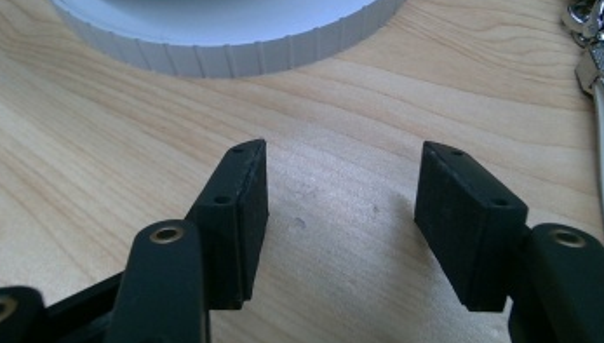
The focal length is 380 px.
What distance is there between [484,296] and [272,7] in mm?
111

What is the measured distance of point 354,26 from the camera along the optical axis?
0.437 feet

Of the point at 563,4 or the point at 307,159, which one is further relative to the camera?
the point at 563,4

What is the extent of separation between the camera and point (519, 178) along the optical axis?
0.380 ft

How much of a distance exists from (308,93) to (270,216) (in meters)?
0.046

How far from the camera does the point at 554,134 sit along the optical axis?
4.82 inches

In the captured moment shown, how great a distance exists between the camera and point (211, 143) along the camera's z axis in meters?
0.123

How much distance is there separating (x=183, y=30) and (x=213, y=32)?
10 millimetres

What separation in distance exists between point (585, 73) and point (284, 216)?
0.116 meters

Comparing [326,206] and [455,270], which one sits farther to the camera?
[326,206]

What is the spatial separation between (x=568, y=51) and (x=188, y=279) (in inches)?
6.16

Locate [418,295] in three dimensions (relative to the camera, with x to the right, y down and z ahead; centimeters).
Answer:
(3.1, 3.3, 10.1)

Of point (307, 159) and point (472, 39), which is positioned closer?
point (307, 159)

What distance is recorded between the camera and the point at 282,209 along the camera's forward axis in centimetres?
11.3

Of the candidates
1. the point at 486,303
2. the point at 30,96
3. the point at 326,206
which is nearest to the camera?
the point at 486,303

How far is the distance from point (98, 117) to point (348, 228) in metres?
0.091

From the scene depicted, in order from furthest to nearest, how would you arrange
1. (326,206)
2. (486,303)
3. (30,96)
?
(30,96) > (326,206) > (486,303)

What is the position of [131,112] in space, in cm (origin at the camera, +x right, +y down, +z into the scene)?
(-5.8, -2.0, 12.9)

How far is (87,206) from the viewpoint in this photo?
11.4 cm

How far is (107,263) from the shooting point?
107mm

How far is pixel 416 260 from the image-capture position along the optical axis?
4.14 inches

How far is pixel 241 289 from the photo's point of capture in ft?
0.241

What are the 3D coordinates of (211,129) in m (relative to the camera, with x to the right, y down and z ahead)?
(-0.030, -0.014, 0.126)
